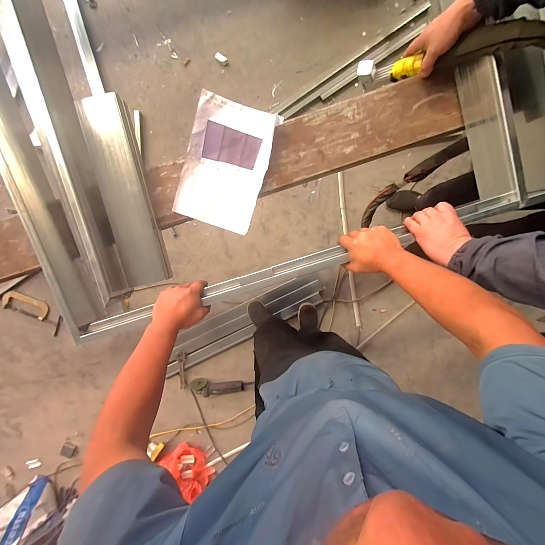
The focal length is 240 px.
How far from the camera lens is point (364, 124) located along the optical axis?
60.3 centimetres

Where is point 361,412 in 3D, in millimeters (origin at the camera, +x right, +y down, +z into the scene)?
(103, 162, 281)

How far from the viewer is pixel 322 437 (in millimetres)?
271

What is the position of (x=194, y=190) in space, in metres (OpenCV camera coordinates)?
(-0.203, -0.212, 0.632)

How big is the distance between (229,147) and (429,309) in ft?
1.847

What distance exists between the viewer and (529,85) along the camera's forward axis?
0.563 metres

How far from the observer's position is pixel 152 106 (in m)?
1.312

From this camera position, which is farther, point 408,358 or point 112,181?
point 408,358

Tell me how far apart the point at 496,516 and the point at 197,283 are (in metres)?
0.540

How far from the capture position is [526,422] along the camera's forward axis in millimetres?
215

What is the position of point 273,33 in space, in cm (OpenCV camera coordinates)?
(0.6, -121.2, 123.6)

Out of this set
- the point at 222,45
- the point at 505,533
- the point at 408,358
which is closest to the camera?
the point at 505,533

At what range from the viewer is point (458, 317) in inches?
12.90

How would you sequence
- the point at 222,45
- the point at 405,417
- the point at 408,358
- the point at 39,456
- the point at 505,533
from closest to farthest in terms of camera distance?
the point at 505,533 → the point at 405,417 → the point at 222,45 → the point at 408,358 → the point at 39,456

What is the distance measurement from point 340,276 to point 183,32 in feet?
5.007

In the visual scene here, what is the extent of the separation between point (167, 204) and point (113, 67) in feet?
4.107

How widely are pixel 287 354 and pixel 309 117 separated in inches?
24.60

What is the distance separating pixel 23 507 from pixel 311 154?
2699mm

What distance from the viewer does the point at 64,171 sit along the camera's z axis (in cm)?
53.2

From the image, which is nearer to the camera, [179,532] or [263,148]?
[179,532]

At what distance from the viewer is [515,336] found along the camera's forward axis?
0.916ft

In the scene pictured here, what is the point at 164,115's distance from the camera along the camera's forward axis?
52.16 inches
